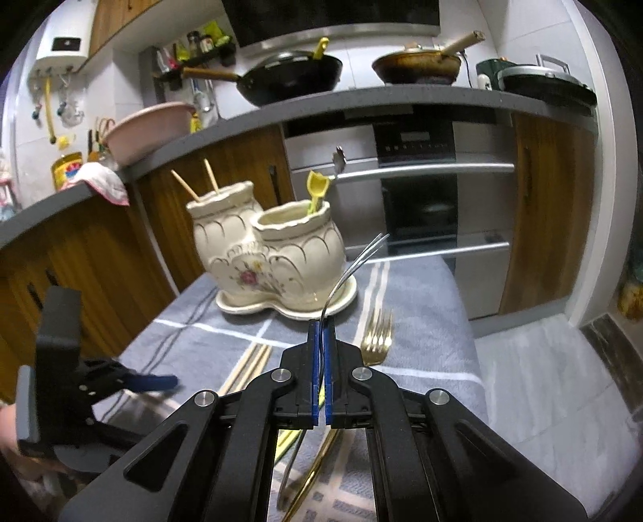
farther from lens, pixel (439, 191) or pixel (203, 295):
pixel (439, 191)
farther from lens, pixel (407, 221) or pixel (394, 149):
pixel (407, 221)
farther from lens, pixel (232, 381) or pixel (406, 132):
pixel (406, 132)
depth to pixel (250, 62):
81.9 cm
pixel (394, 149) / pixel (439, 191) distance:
14.9 cm
